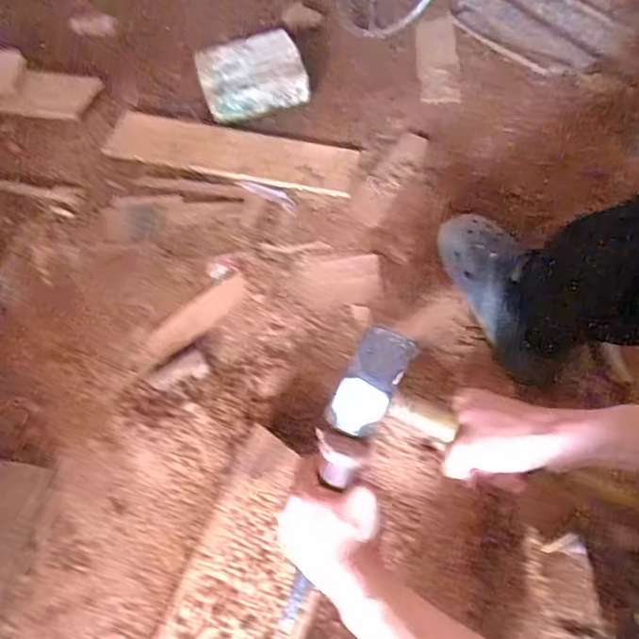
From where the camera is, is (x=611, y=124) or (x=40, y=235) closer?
(x=40, y=235)

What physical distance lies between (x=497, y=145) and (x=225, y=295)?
1.729 feet

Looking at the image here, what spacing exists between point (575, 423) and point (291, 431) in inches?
13.40

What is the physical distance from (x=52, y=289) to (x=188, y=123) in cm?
38.1

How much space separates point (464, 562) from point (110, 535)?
376 millimetres

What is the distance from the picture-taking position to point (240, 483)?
556 mm

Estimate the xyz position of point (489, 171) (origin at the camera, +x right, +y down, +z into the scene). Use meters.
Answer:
(0.280, -0.244, 0.883)

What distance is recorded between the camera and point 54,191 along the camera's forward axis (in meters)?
0.87

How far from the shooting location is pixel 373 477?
24.36 inches

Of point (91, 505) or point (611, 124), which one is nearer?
point (91, 505)

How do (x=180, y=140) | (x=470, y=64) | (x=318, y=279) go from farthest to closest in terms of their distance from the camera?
(x=470, y=64)
(x=180, y=140)
(x=318, y=279)

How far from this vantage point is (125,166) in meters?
0.88

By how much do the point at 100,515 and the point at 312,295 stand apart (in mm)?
376

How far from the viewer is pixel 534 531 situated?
58.4 centimetres

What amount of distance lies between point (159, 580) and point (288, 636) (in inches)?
5.97

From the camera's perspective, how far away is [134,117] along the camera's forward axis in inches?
37.01

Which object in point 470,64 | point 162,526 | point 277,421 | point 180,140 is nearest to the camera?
point 162,526

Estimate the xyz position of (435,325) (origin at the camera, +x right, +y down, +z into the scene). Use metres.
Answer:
(0.163, 0.009, 0.753)

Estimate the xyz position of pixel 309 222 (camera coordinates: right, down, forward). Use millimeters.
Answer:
(-15, -146, 809)

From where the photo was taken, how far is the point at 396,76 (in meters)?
0.97

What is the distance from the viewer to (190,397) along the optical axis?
0.67 m

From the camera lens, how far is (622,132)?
3.029ft
